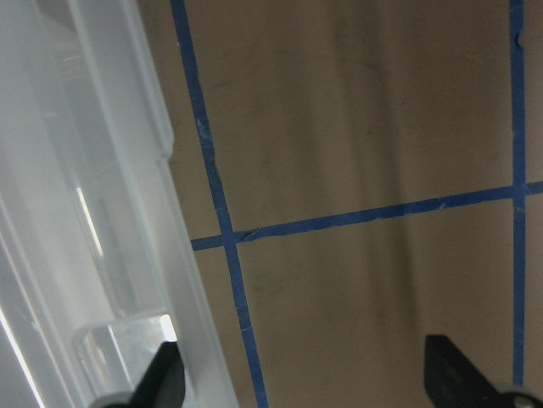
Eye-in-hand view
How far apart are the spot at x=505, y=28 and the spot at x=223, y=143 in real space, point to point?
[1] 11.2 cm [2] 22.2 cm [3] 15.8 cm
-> 2
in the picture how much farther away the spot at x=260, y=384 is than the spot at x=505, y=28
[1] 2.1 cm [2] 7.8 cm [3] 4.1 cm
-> 2
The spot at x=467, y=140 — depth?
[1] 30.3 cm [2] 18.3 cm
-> 1
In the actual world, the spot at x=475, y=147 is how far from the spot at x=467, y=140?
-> 0.8 cm
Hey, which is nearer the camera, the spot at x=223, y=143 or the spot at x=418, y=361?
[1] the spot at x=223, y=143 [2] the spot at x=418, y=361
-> 1
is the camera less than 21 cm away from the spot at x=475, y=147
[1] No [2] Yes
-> 1
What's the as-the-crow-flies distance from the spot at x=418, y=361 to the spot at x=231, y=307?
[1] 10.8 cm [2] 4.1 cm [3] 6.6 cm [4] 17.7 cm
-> 4
